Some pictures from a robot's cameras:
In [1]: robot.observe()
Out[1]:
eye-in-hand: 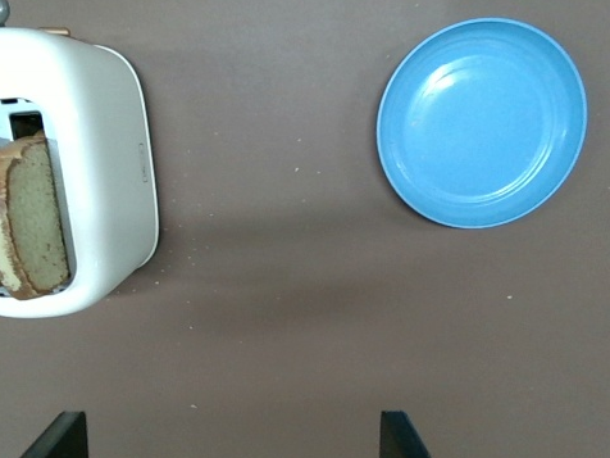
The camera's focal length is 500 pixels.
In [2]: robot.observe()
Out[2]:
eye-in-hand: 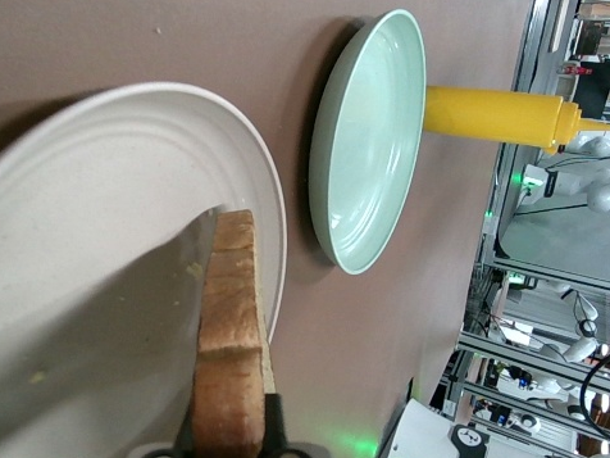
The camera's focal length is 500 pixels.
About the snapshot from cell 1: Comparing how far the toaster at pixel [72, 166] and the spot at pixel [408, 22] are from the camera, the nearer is the toaster at pixel [72, 166].
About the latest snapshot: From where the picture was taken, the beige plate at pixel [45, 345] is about 172 millimeters away.
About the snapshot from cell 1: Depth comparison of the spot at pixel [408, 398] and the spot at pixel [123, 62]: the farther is the spot at pixel [408, 398].
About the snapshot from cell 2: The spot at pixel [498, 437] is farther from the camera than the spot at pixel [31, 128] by 738 millimeters.
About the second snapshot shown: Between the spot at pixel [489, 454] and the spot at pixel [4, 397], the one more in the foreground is the spot at pixel [4, 397].
